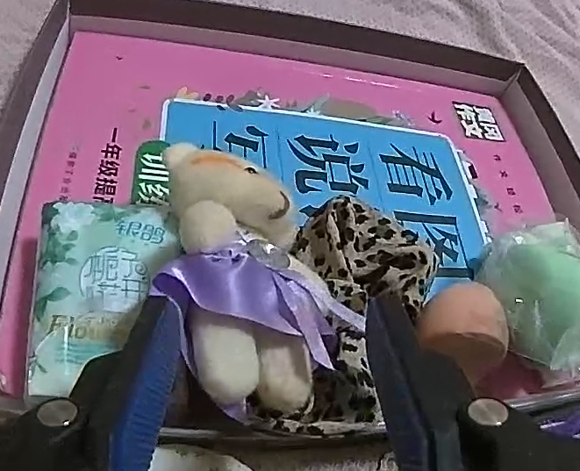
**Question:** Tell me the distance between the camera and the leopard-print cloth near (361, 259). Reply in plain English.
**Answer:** About 0.211 metres from the camera.

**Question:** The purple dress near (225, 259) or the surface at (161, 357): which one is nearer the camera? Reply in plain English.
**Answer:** The surface at (161, 357) is nearer the lens.

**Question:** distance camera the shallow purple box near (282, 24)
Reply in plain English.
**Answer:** I'd say 0.296 metres.

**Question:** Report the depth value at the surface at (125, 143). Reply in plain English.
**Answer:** Roughly 0.244 metres from the viewpoint.

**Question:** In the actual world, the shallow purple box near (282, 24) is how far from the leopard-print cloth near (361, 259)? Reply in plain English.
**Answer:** Roughly 0.160 metres.

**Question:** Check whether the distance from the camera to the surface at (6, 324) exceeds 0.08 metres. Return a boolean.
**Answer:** True

